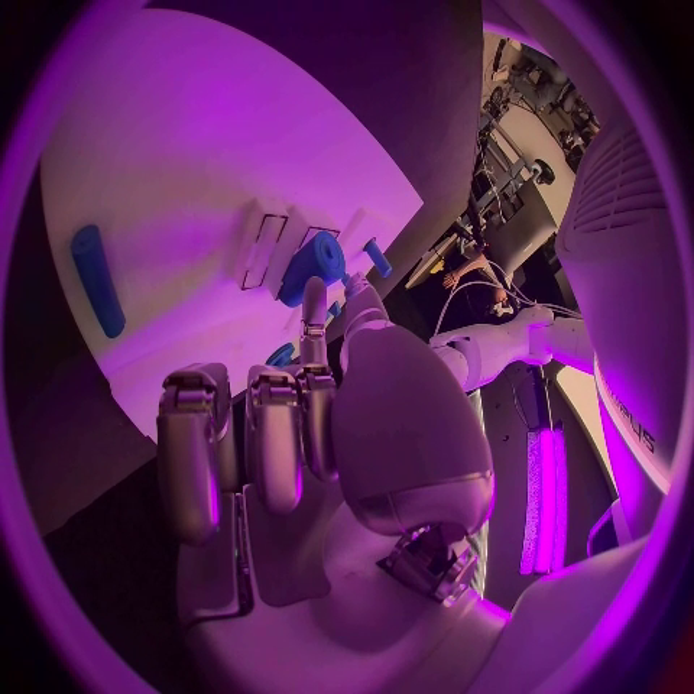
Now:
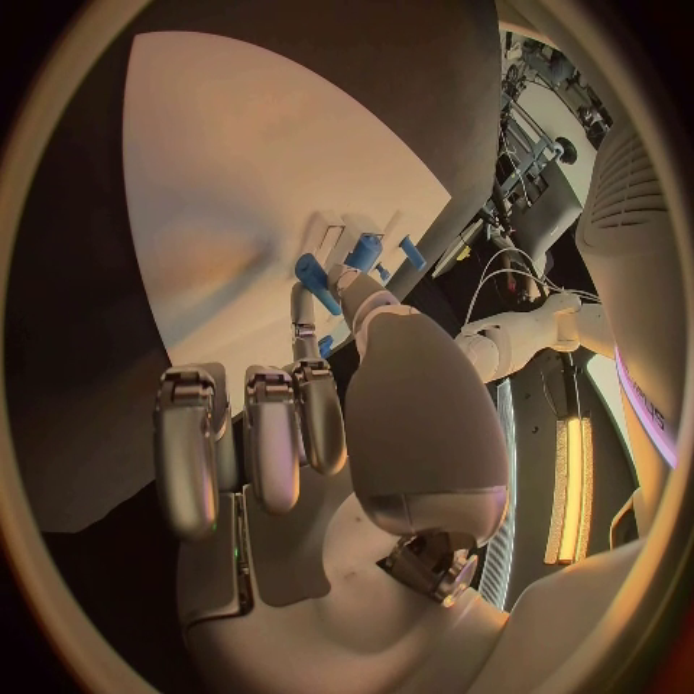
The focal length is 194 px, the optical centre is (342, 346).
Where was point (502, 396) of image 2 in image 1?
[474, 405]
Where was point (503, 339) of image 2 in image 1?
[473, 350]
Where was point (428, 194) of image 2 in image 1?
[399, 198]
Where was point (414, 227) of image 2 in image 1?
[380, 230]
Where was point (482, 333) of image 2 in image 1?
[451, 344]
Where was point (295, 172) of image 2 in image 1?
[223, 149]
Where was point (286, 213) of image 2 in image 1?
[216, 198]
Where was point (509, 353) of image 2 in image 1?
[479, 365]
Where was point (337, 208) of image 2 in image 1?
[282, 197]
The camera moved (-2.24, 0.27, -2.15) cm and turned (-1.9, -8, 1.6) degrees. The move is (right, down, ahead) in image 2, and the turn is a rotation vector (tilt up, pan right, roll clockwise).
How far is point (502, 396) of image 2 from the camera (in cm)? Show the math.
In image 1: (474, 405)
Lens distortion: too large to triangulate
Depth ≈ 237.7 cm
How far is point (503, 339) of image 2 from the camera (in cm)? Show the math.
In image 1: (473, 350)
Lens distortion: too large to triangulate
Depth ≈ 33.3 cm
